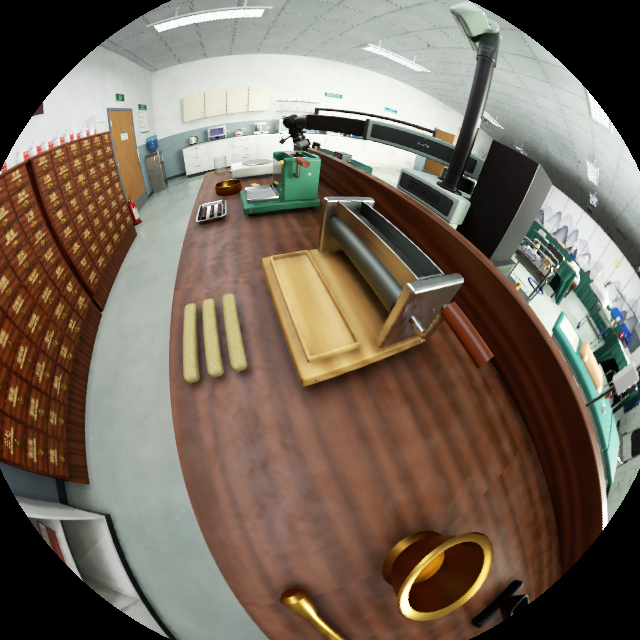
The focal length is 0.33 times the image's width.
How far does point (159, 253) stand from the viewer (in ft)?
5.891

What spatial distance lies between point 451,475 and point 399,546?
137mm

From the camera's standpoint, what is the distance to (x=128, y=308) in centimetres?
132.7

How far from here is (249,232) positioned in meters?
0.552

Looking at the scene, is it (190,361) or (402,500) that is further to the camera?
(190,361)

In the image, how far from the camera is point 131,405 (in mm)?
897

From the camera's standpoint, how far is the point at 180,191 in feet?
10.068

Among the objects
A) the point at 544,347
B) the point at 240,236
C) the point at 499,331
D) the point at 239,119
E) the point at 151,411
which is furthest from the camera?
the point at 239,119

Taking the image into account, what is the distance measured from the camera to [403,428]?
277 mm

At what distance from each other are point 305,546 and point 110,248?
8.996 ft

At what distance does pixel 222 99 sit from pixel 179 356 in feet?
19.519

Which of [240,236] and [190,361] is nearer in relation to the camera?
[190,361]

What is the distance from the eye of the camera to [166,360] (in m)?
1.131

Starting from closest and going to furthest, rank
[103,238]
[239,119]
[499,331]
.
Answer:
1. [499,331]
2. [103,238]
3. [239,119]

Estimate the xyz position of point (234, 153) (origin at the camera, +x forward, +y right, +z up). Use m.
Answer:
(3.686, -2.037, 3.966)

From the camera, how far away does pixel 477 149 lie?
559.8 centimetres

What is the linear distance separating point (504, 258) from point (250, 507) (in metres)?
0.944

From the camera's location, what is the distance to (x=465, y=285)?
0.397 metres

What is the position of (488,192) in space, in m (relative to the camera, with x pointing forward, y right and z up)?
(0.405, 0.496, 0.376)

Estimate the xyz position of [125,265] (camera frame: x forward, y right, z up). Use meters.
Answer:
(1.657, -2.229, 0.625)

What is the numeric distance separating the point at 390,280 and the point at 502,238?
1.633ft

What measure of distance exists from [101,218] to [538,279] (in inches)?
164.29

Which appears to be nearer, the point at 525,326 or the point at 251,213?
the point at 525,326
